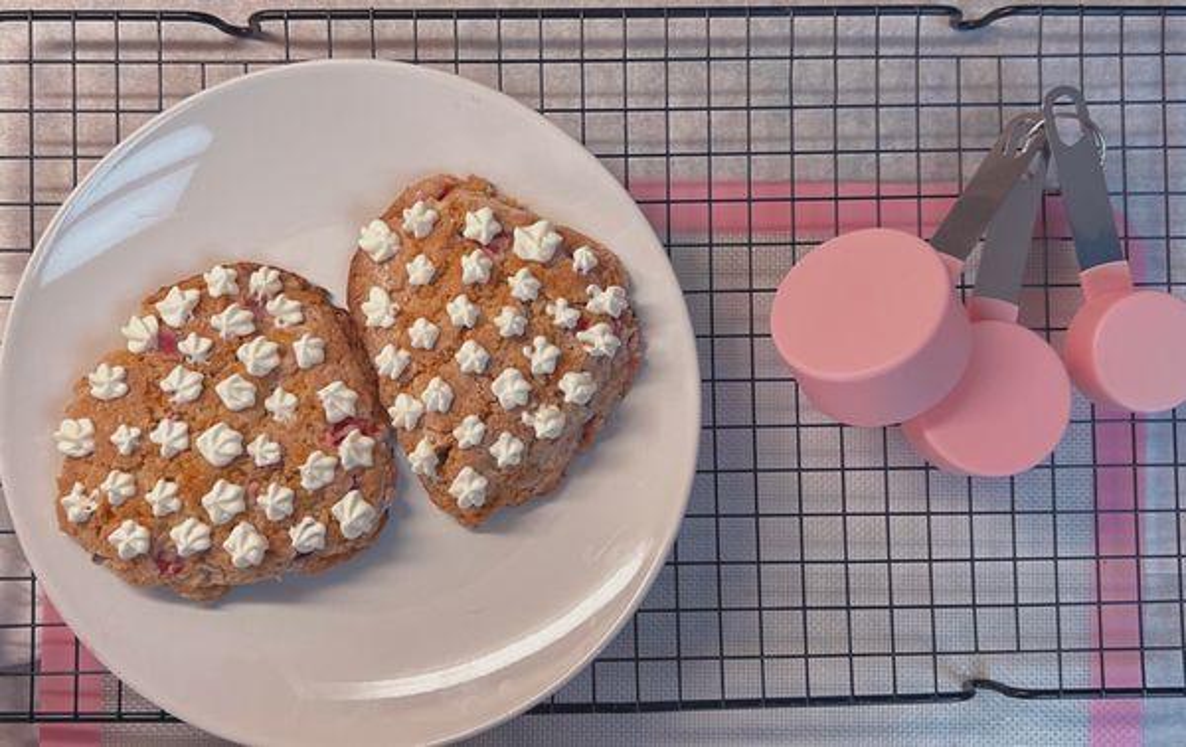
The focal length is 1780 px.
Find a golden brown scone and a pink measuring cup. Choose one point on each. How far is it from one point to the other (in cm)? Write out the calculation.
Golden brown scone: at (491, 338), depth: about 60.6 cm
Pink measuring cup: at (1001, 362), depth: about 62.9 cm
Gap across the image: about 17.9 cm
Depth gap = 62.9 - 60.6 = 2.3 cm
Total distance = sqrt(gap across the image^2 + depth gap^2) = sqrt(17.9^2 + 2.3^2) = 18.0 cm
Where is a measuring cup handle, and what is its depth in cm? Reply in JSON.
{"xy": [1082, 184], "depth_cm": 63.7}
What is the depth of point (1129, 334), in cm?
62.7
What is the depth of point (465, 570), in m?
0.628
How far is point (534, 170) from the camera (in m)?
0.620
